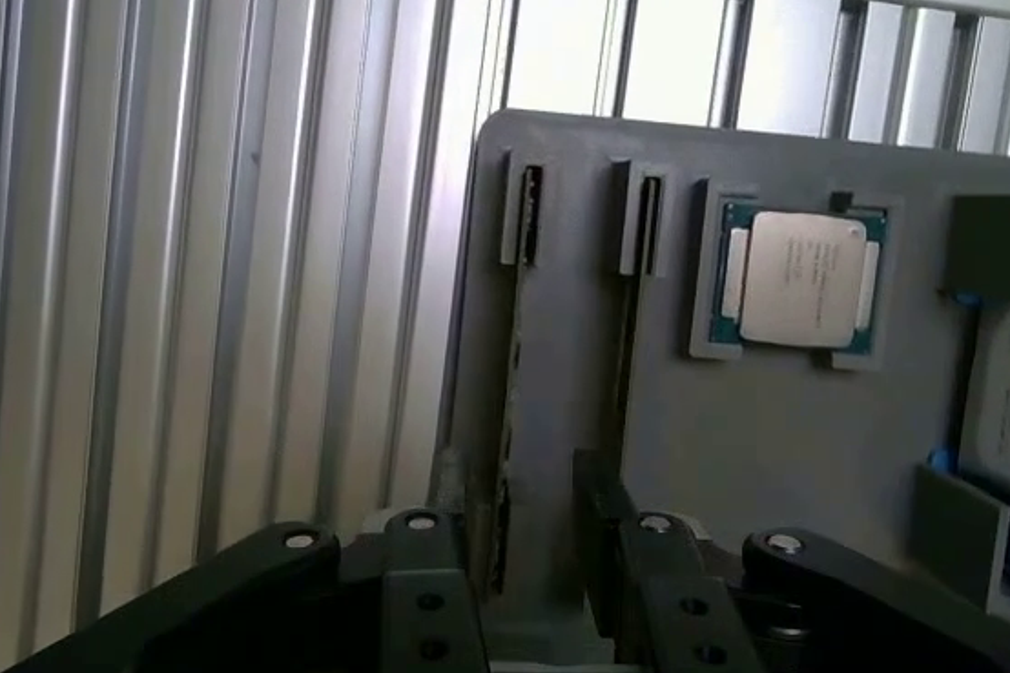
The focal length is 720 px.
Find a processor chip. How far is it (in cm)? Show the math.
Position in the image: (806, 256)
Endpoints: (799, 345), (812, 214)
Span in pixels = sqrt((812 - 799)^2 + (345 - 214)^2) = 132 px
True span: about 4.2 cm
Distance = focal length * true span / span in pixels = 720 * 4.2 / 132 = 22.9 cm
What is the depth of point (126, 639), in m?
0.08
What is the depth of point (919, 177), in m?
0.24
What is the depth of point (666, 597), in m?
0.08
